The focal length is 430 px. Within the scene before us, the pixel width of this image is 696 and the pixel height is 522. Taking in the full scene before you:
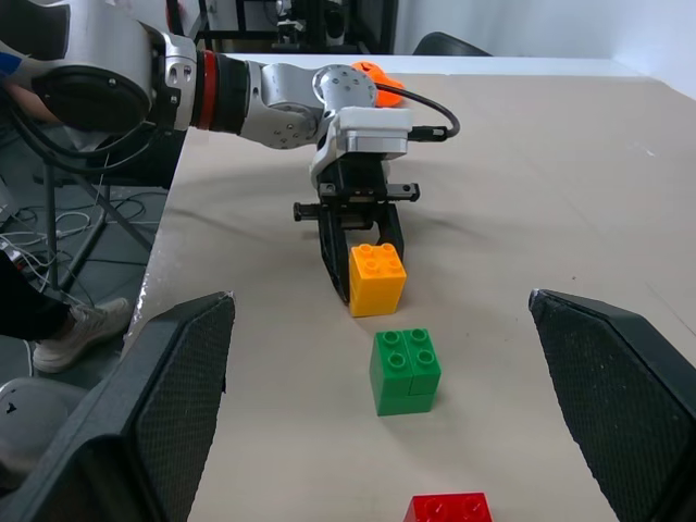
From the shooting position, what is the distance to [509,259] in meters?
0.351

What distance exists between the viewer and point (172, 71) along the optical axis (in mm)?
288

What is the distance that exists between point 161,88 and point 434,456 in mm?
287

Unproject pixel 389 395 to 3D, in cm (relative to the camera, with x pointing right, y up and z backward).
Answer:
(2.5, -7.1, -22.8)

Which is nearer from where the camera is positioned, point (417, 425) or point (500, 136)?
point (417, 425)

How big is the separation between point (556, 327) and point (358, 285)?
19.0 centimetres

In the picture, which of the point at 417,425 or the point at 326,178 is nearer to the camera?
the point at 417,425

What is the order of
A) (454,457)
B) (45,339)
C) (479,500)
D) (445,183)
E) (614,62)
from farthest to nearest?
(45,339), (614,62), (445,183), (454,457), (479,500)

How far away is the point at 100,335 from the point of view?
3.792 feet

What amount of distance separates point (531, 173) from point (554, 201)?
55 millimetres

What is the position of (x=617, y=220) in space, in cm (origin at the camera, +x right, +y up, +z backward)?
(26.0, 3.9, -40.4)

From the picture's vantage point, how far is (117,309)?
1.217 m

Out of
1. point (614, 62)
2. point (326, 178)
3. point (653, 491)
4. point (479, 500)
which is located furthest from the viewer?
point (614, 62)

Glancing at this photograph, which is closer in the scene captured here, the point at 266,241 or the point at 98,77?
the point at 98,77

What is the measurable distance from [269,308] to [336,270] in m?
0.054

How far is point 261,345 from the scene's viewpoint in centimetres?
27.4

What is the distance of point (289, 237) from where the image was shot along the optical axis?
0.359 metres

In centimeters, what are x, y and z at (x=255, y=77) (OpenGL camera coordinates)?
(-6.6, 13.8, -32.1)

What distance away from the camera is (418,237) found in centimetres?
36.7

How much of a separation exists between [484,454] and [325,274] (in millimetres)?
162

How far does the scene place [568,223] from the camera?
1.300ft

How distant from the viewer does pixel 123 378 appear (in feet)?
0.202

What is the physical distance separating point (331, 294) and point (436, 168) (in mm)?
223
